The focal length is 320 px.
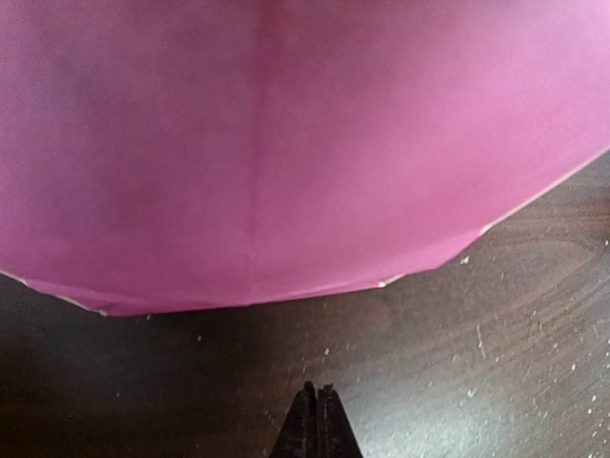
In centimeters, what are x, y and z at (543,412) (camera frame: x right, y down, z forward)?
(13.9, 10.5, 14.0)

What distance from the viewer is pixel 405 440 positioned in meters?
0.126

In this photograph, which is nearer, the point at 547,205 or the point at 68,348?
the point at 68,348

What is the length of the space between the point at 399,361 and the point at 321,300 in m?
0.046

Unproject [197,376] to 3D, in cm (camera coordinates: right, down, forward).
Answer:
(-4.9, 5.8, 12.0)

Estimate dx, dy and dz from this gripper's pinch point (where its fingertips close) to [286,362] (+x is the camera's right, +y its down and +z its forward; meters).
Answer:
(-0.013, 0.000, 0.035)

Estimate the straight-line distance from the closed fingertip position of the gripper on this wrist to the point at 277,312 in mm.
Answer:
48

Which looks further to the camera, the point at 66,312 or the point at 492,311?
the point at 492,311

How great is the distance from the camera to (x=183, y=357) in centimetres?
12.1

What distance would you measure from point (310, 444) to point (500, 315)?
0.134 m

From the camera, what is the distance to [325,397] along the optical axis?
8.3 centimetres

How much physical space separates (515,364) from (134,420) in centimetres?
19.3

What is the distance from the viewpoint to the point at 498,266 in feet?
0.518

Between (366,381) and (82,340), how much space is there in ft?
0.427

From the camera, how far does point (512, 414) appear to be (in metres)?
0.137

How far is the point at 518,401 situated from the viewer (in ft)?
0.457

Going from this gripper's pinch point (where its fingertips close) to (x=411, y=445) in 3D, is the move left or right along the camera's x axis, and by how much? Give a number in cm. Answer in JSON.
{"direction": "right", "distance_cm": 4.5}

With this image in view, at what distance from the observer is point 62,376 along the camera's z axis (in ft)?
0.351

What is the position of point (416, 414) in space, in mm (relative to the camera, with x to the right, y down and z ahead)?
(48, 83, 130)

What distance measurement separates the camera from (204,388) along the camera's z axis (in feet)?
0.392

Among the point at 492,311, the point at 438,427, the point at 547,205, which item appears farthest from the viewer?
the point at 547,205

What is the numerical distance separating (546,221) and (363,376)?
0.511 ft

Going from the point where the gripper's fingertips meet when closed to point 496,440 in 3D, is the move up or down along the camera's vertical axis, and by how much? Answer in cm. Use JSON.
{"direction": "down", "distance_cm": 5.8}

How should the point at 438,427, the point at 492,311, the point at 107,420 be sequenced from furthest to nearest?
the point at 492,311 > the point at 438,427 > the point at 107,420

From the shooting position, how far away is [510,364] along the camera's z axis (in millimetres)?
144

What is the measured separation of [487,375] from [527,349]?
0.033 m

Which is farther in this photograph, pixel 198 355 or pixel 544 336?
pixel 544 336
